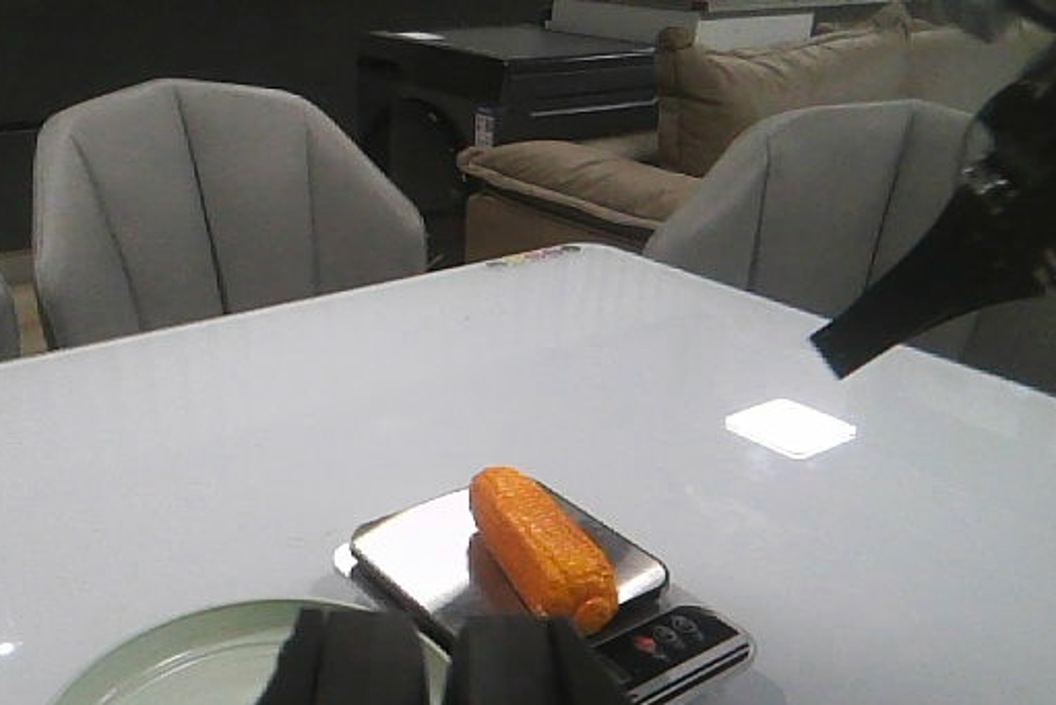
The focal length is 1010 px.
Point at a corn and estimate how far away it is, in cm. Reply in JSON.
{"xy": [556, 569], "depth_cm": 48.6}
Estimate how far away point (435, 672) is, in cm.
50.0
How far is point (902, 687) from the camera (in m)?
0.526
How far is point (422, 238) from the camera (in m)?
1.271
